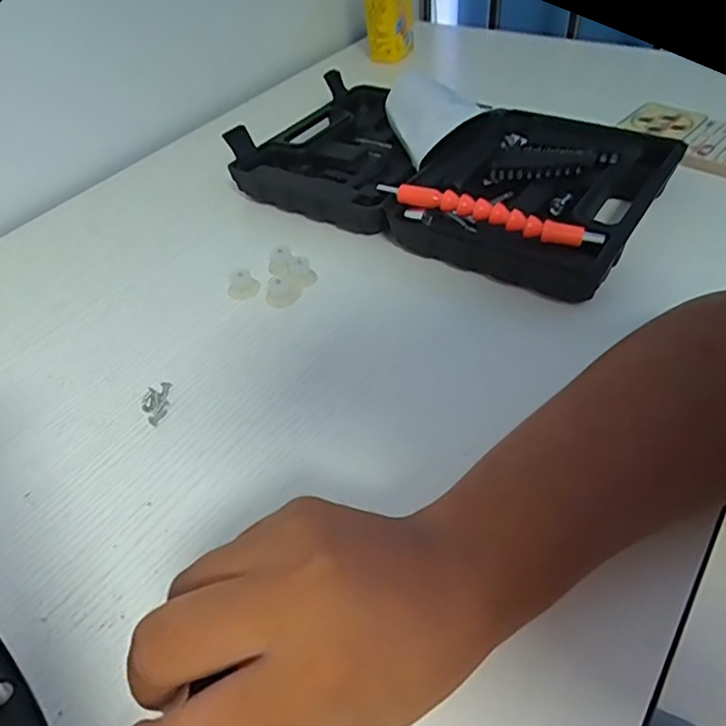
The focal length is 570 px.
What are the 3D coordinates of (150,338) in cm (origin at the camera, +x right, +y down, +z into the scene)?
(-15.4, -1.8, 41.4)

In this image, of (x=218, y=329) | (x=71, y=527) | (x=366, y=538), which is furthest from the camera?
(x=218, y=329)

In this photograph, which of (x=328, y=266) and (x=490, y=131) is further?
(x=490, y=131)

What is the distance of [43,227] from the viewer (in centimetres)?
55.8

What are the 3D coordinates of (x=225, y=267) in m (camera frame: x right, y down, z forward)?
(-0.111, -0.077, 0.461)

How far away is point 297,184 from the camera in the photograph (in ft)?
1.580

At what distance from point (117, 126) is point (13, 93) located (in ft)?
0.561

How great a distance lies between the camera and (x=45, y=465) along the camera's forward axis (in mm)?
343

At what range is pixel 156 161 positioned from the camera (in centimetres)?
64.1

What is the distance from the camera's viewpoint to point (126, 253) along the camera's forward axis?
49.6 centimetres

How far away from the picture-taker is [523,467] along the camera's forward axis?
0.222 m

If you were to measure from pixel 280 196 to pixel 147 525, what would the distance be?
0.303 meters

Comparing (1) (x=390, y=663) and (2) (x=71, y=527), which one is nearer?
(1) (x=390, y=663)

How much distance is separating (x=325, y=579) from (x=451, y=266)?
1.046 feet

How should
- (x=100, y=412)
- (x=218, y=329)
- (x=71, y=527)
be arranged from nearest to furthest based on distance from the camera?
(x=71, y=527), (x=100, y=412), (x=218, y=329)

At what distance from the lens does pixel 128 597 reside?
281mm

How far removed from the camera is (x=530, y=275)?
1.301 feet

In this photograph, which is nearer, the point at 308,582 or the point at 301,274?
the point at 308,582

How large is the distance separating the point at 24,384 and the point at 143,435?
0.368 ft

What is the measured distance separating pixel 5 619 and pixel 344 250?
0.326 m

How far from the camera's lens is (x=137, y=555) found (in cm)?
29.6

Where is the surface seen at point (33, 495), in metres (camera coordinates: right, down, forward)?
(-0.190, 0.076, 0.328)

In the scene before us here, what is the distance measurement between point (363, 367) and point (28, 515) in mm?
212
